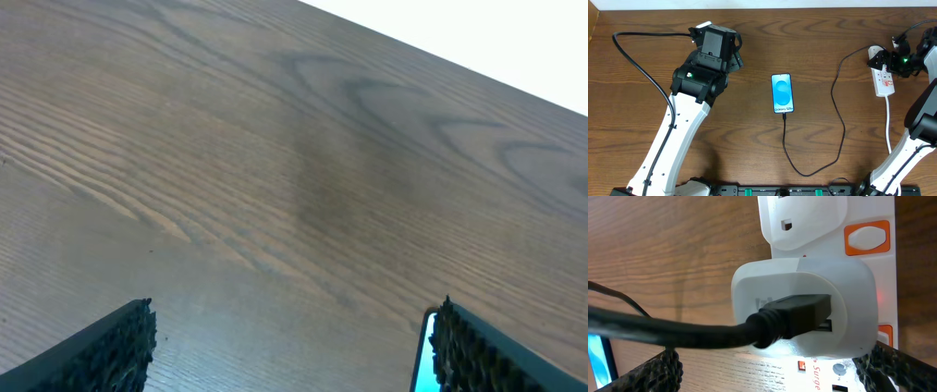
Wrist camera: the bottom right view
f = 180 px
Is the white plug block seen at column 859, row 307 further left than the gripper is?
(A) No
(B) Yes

(A) No

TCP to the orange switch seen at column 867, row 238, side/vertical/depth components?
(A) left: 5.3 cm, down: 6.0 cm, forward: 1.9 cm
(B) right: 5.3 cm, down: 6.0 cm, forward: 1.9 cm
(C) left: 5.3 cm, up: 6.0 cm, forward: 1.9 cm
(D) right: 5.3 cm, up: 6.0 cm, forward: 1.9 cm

(D) right: 5.3 cm, up: 6.0 cm, forward: 1.9 cm

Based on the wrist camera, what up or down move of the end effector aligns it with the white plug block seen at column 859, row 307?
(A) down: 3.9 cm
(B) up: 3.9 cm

(B) up: 3.9 cm

